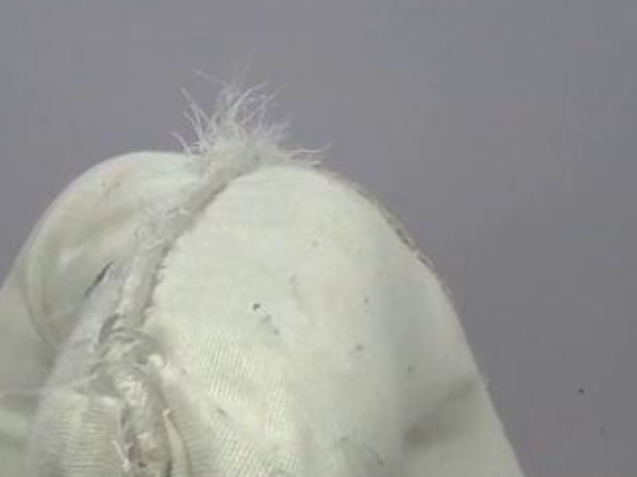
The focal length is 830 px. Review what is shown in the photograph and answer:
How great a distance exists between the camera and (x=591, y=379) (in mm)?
468

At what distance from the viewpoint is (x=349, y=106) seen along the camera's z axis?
16.61 inches

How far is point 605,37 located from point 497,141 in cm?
7.0

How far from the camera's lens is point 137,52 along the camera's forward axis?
41.1cm

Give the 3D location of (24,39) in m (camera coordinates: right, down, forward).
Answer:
(-0.141, -0.094, 0.407)

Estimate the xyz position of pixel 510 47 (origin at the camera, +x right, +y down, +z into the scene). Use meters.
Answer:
(0.093, -0.092, 0.415)

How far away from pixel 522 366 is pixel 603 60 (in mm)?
168

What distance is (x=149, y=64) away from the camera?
1.355 ft

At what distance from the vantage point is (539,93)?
0.421m

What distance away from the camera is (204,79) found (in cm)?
41.6

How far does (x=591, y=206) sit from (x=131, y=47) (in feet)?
0.808

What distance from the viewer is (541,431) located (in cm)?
47.6

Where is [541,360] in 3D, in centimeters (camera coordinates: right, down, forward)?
(12.5, 6.9, 46.5)

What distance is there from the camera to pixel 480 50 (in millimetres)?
415

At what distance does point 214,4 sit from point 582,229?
21.9 centimetres

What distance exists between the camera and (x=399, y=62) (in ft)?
1.365
